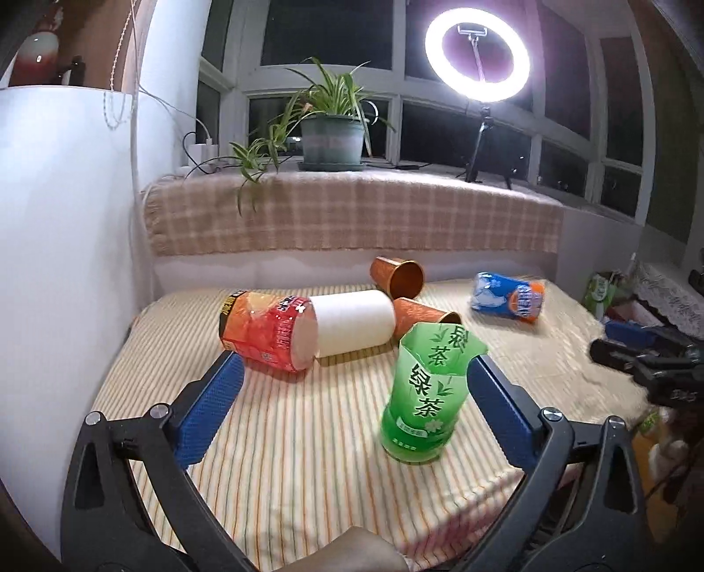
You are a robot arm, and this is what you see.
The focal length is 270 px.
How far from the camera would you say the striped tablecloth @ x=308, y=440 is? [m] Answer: 0.214 m
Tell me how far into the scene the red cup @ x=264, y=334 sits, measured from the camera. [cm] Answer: 25.8 cm
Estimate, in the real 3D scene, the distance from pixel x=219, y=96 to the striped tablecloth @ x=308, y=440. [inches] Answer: 46.9 in
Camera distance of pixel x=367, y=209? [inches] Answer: 18.0 in
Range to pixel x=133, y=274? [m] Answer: 0.381 m
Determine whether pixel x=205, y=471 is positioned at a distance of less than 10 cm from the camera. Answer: No
